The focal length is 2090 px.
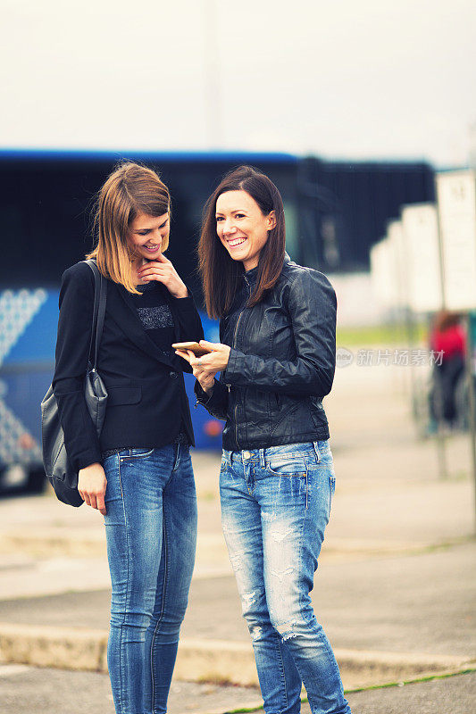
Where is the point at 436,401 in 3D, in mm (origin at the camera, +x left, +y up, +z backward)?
(-2122, -473, -22406)

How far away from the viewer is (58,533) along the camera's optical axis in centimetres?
1639

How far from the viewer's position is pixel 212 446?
24578 mm

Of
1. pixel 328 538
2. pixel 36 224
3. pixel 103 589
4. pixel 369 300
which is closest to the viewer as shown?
pixel 103 589

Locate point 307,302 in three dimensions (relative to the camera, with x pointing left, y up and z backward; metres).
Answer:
(-0.21, 0.16, -6.18)

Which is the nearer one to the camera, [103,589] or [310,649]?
[310,649]

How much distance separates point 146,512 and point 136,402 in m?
0.33

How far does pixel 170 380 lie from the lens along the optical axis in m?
6.41

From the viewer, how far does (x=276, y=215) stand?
256 inches

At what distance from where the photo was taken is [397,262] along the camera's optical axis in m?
29.6

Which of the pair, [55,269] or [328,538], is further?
[55,269]

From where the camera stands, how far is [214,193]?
6586 mm

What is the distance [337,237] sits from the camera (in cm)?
2970

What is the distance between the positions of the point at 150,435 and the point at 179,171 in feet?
62.2

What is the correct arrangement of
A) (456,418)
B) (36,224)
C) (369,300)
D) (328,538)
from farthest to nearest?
(369,300) > (456,418) > (36,224) > (328,538)

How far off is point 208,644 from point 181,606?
2583 millimetres

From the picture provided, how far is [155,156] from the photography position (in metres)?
24.7

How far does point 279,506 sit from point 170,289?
82cm

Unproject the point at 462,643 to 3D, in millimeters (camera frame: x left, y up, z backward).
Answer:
(-960, -1225, -8961)

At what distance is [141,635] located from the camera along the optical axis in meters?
6.31

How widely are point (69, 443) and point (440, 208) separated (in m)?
10.0

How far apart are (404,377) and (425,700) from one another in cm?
3135
